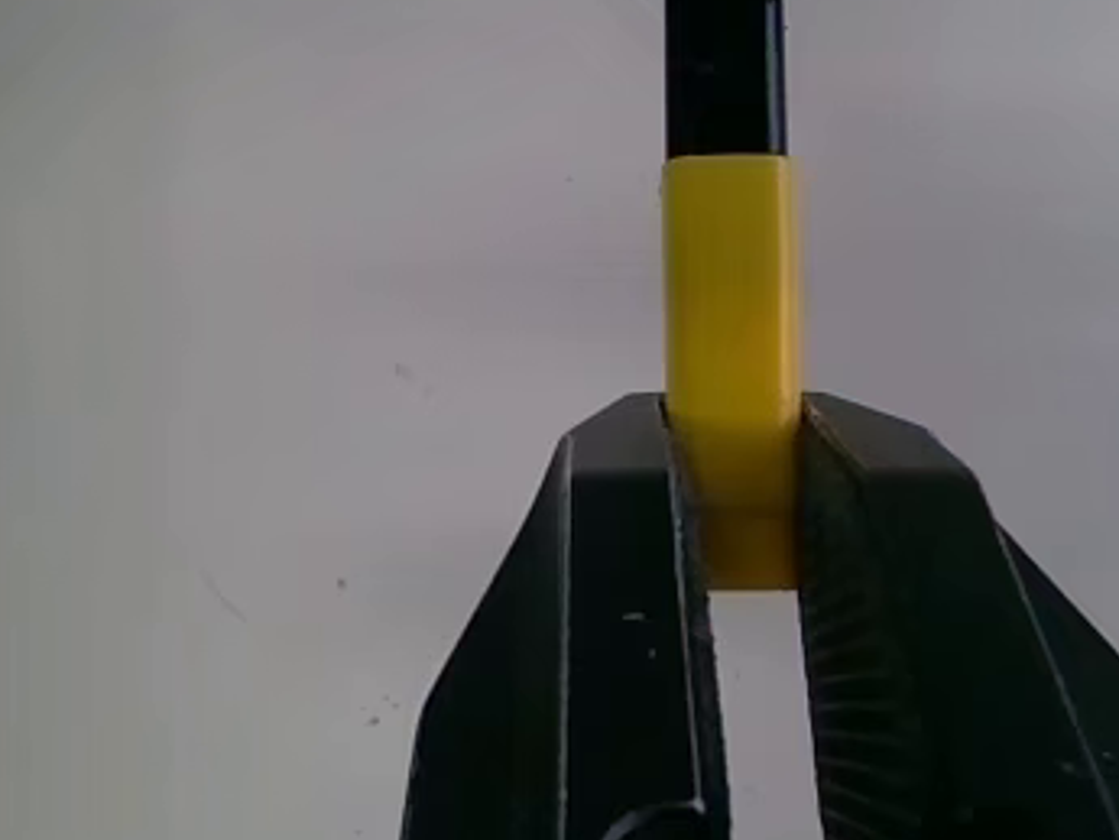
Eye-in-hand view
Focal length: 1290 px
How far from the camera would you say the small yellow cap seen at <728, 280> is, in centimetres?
Somewhere near 9 cm.
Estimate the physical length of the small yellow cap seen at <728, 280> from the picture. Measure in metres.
0.03 m end to end.
